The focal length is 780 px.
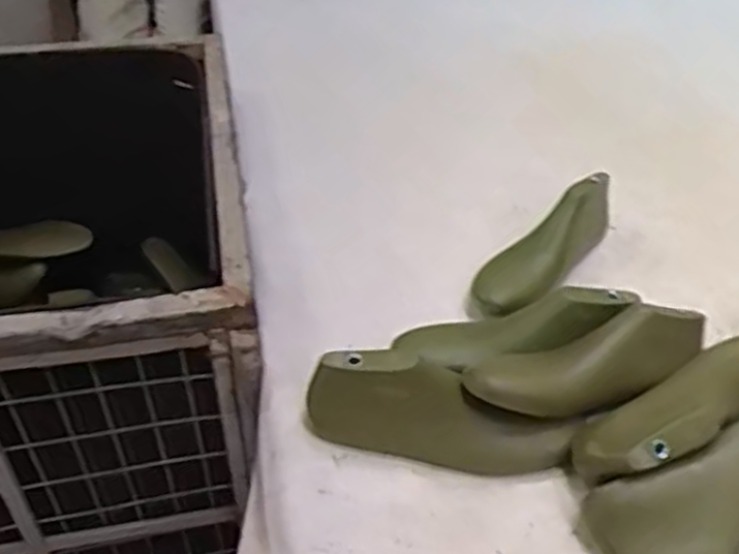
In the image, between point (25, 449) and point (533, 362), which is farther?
point (25, 449)

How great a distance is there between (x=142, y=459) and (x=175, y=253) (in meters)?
0.551

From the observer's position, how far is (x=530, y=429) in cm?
75.9

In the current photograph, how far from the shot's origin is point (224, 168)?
954 mm

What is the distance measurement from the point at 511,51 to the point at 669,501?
134.8 centimetres

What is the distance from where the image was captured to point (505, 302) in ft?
3.046

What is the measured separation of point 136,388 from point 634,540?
0.522 meters

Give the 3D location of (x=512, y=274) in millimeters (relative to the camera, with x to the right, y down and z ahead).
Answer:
(173, -3, 940)

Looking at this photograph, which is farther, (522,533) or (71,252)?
(71,252)

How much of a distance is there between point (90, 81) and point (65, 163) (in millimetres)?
193

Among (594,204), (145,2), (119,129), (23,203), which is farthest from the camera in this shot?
(145,2)

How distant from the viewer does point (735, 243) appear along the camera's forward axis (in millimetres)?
1042

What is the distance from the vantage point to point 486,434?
759mm

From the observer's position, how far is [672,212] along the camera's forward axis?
1.092 metres

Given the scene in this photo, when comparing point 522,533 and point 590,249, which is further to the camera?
point 590,249

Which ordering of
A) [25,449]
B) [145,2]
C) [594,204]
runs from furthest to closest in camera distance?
[145,2]
[594,204]
[25,449]

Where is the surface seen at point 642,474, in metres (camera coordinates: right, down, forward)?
(0.241, 0.175, 0.684)

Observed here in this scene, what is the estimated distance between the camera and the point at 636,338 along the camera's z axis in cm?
77.7

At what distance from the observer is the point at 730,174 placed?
1.174 meters

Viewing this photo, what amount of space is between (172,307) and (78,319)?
0.089 meters

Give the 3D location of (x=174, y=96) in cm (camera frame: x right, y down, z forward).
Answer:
(-30.3, -28.0, 121.7)

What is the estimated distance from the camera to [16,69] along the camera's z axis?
1159 millimetres

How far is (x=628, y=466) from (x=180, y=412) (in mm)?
487
